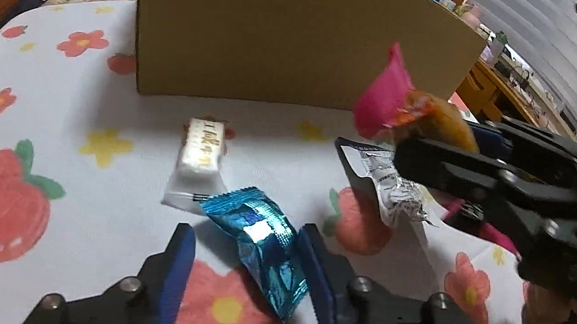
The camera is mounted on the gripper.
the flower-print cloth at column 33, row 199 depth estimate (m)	0.12
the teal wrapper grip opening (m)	0.03
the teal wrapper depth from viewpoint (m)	0.12
